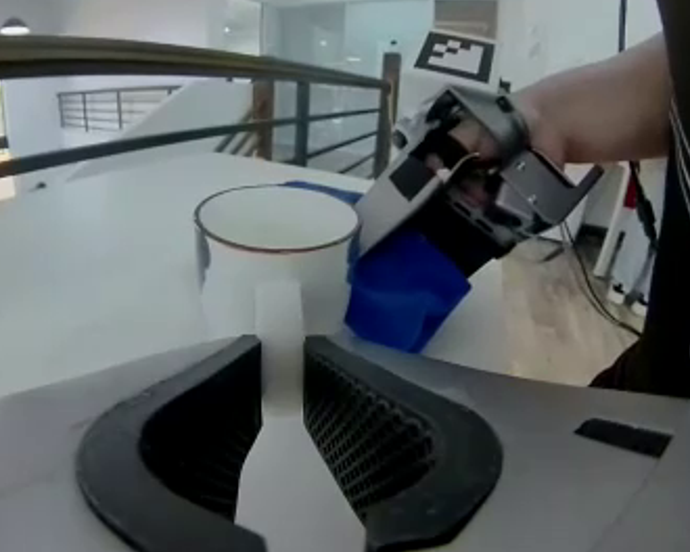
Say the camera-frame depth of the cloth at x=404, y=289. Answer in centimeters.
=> 20.7 centimeters.
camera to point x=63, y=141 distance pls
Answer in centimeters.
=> 463.3 centimeters from the camera.
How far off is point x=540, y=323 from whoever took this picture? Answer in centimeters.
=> It's roughly 208.7 centimeters from the lens.
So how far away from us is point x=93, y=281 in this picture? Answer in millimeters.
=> Somewhere near 227 millimeters.
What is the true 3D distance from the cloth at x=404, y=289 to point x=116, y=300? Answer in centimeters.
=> roughly 21.8 centimeters
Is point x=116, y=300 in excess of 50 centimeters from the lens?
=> No.
